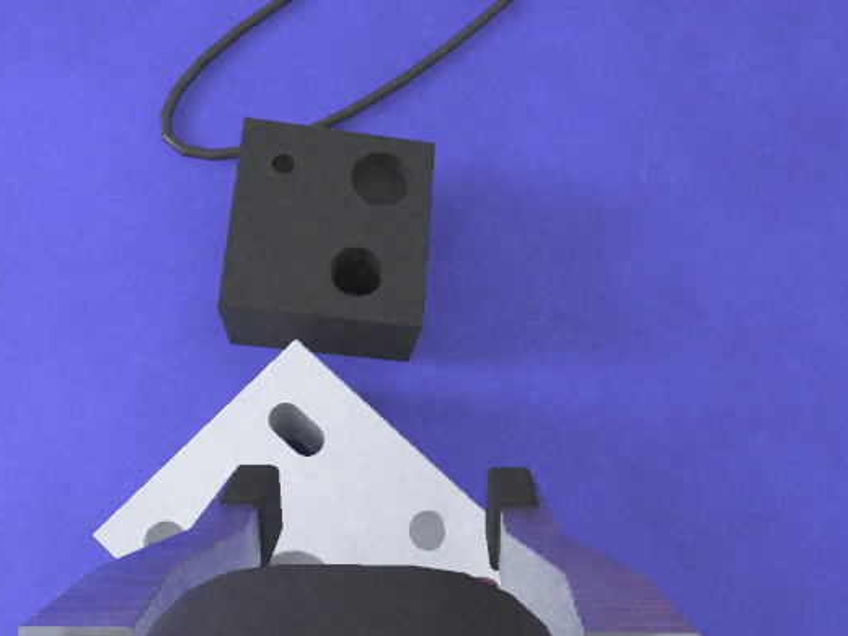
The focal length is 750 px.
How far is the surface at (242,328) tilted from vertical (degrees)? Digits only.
0
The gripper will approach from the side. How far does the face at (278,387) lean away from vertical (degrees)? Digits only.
90
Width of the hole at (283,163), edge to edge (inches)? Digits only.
0.3
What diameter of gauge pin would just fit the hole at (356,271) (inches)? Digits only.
0.7
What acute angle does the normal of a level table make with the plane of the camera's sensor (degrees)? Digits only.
68
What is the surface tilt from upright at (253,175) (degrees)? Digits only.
90
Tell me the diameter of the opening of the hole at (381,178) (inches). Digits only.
0.8
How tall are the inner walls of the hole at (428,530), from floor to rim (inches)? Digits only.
0.2
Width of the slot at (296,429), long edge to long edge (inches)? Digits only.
0.4
